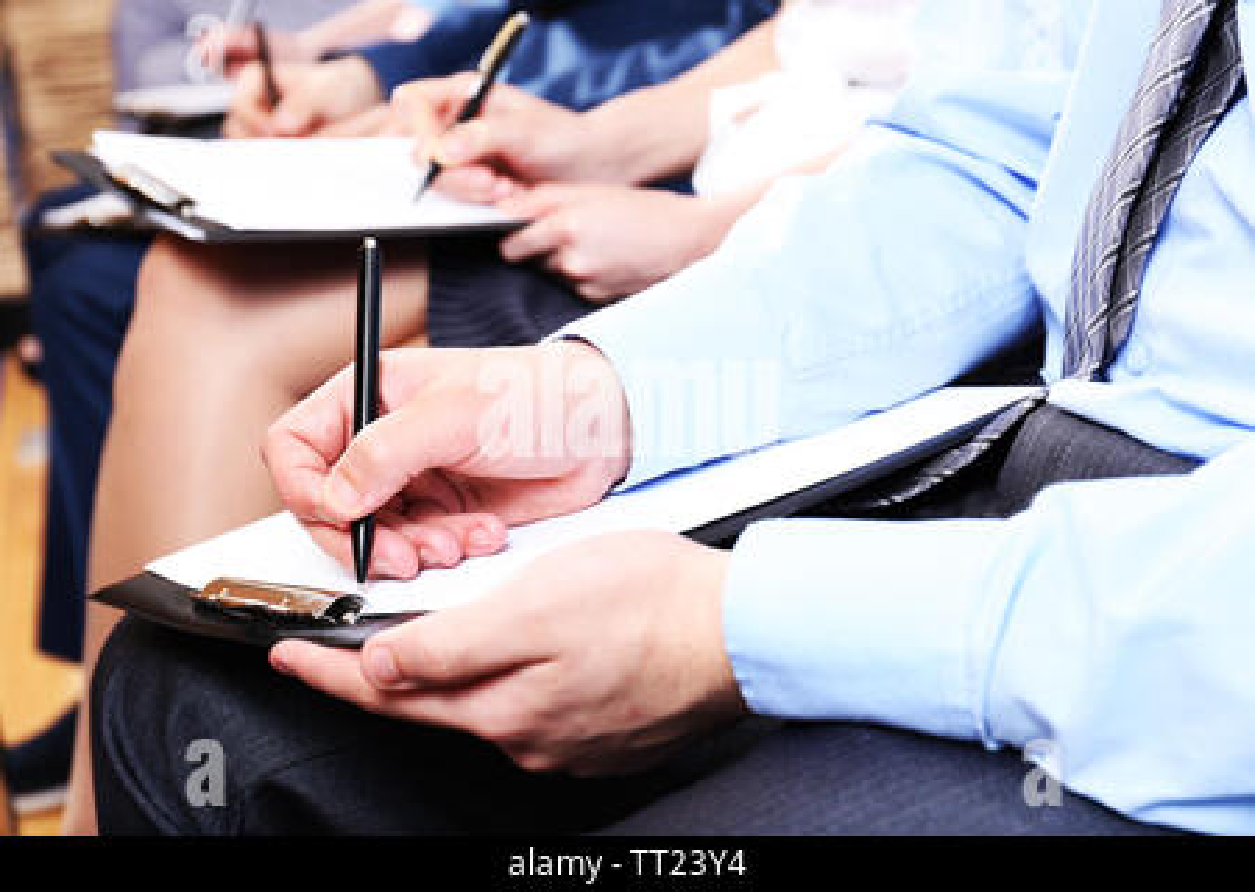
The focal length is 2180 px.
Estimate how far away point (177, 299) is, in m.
0.96
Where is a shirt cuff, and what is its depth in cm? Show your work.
Pixel: (863, 623)
Edges: (726, 611), (991, 631)
Size in the image = sqrt((991 - 726)^2 + (631 - 611)^2) = 266 px
Real size ≈ 8.0 cm
Depth = focal length * real size / size in the image = 2180 * 8.0 / 266 = 65.6 cm
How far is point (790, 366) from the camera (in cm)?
80.5
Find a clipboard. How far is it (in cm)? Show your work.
Pixel: (352, 623)
Edges: (93, 597), (1038, 397)
Size in the image = sqrt((1038 - 93)^2 + (597 - 397)^2) = 966 px
Real size ≈ 30.0 cm
Depth = focal length * real size / size in the image = 2180 * 30.0 / 966 = 67.7 cm
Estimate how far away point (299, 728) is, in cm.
69.5
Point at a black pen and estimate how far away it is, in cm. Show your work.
Pixel: (366, 377)
Edges: (361, 583), (369, 238)
Size in the image = sqrt((369 - 361)^2 + (583 - 238)^2) = 345 px
Real size ≈ 11.3 cm
Depth = focal length * real size / size in the image = 2180 * 11.3 / 345 = 71.4 cm
